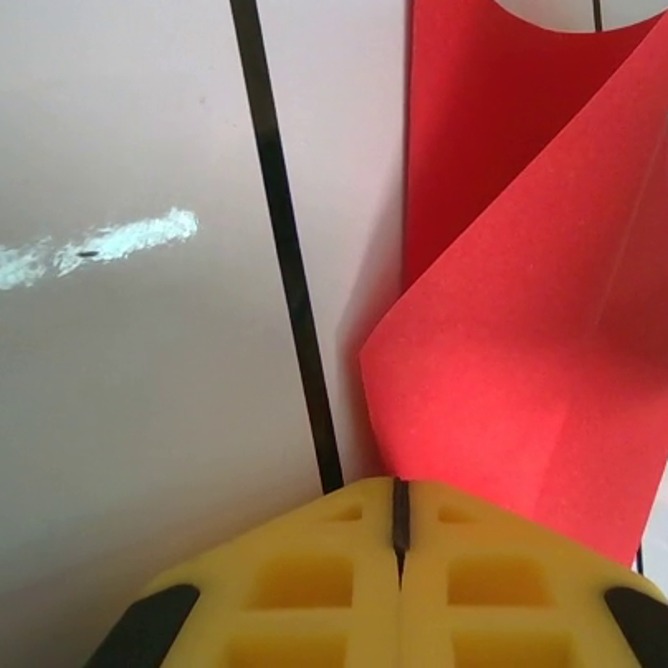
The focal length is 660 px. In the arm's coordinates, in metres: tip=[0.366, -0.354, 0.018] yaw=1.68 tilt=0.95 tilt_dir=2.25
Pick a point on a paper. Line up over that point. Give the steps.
Paper: pixel (553, 305)
Going straight down, the gripper lands at: (364, 501)
Error right in the image: about 0.036 m
Error up in the image: about 0.028 m
Image right, in the arm's axes = (cos(yaw), sin(yaw)) = (cos(1.68), sin(1.68)) = (-0.109, 0.994)
Image up, in the arm's axes = (-sin(yaw), cos(yaw)) = (-0.994, -0.109)
Move = error right * image right + error up * image up = 0.036 * (-0.109, 0.994) + 0.028 * (-0.994, -0.109) = (-0.032, 0.033) m
Goal = tip + move = (0.366, -0.354) + (-0.032, 0.033) = (0.334, -0.321) m
Length of the move = sqrt((-0.032)^2 + 0.033^2) = 0.046 m
Lined up before the move (within 0.02 m)? 0.046 >= 0.02, so no
